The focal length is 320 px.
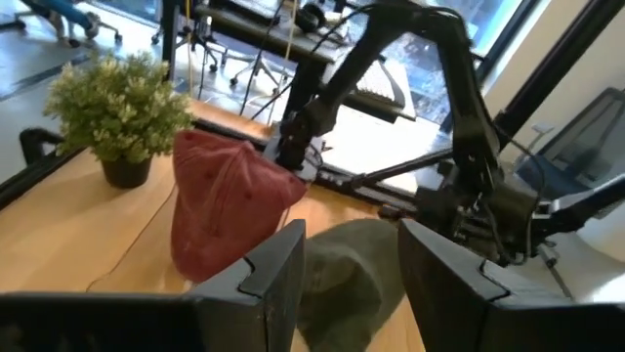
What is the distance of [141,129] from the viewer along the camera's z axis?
440 millimetres

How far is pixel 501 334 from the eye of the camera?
5.6 cm

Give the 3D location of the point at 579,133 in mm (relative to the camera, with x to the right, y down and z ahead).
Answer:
(1761, -306, 2082)

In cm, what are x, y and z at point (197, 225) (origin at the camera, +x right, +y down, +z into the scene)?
(-15.8, 6.2, 42.5)

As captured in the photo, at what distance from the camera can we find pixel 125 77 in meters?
0.424

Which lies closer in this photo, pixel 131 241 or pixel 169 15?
pixel 131 241

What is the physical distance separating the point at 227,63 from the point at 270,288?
3.499 metres

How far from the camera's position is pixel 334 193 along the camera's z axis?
0.734m

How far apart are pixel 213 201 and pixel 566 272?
2744 millimetres

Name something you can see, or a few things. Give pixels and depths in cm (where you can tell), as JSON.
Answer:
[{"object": "plant", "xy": [117, 103], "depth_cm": 40.6}, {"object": "red hat", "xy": [220, 200], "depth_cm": 39.2}, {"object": "grey-green hat", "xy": [352, 279]}]

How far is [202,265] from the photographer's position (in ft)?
1.450

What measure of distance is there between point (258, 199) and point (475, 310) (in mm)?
346

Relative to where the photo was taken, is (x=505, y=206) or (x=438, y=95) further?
(x=438, y=95)

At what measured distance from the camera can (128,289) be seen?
0.415 metres

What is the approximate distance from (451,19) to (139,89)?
17.46 inches

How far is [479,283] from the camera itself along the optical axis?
0.064m

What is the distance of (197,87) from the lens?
2669 mm

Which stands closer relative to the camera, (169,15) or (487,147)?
(487,147)
